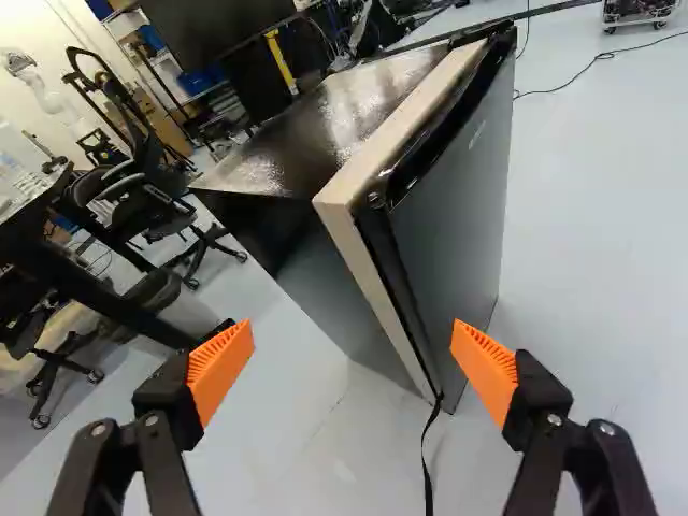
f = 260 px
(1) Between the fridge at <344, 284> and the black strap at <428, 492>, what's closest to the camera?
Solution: The fridge is nearer the lens.
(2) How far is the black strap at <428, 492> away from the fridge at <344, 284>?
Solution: The distance is about 673 mm.
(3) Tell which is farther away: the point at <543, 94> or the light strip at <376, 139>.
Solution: the point at <543, 94>
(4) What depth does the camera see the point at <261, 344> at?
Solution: Roughly 1182 mm from the viewpoint.
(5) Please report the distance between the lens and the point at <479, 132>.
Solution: About 355 mm from the camera.
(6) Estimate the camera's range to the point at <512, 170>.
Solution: Maybe 1381 mm.
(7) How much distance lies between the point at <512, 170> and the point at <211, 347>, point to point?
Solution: About 1656 mm, straight-line.
